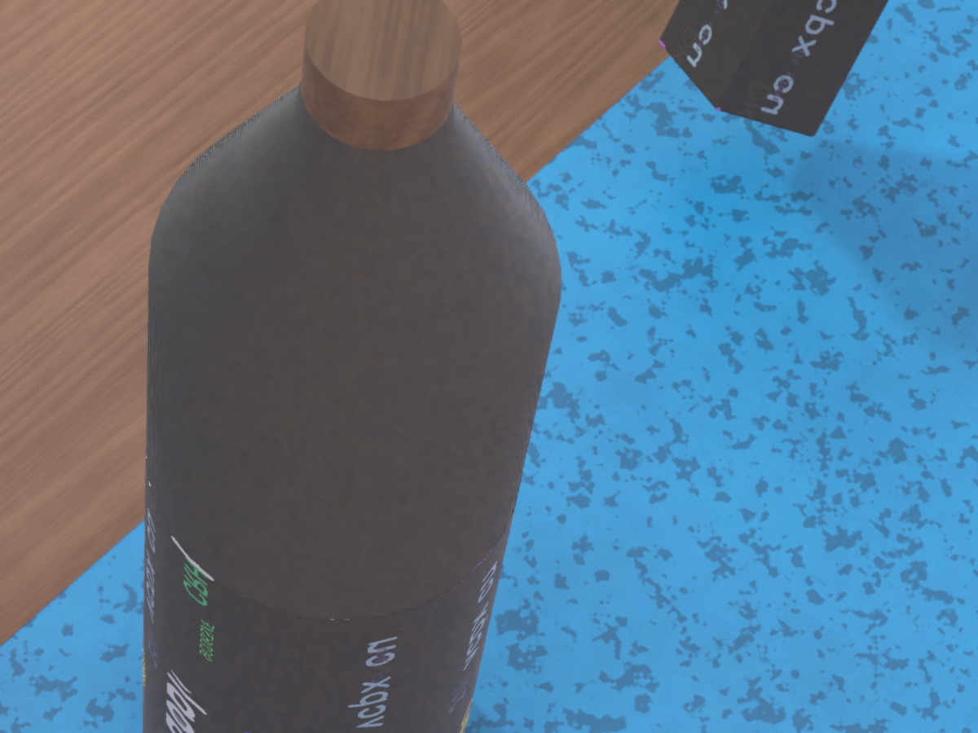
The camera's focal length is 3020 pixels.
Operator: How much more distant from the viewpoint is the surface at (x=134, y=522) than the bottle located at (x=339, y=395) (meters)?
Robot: approximately 0.255 metres
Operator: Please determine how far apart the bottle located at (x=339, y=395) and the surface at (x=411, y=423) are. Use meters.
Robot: approximately 0.017 metres
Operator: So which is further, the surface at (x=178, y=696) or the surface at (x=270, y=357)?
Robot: the surface at (x=178, y=696)
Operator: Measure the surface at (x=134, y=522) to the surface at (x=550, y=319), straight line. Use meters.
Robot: approximately 0.263 metres
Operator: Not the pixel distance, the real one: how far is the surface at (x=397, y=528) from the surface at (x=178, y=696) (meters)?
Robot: approximately 0.126 metres
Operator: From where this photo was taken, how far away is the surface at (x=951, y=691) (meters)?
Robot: approximately 0.866 metres
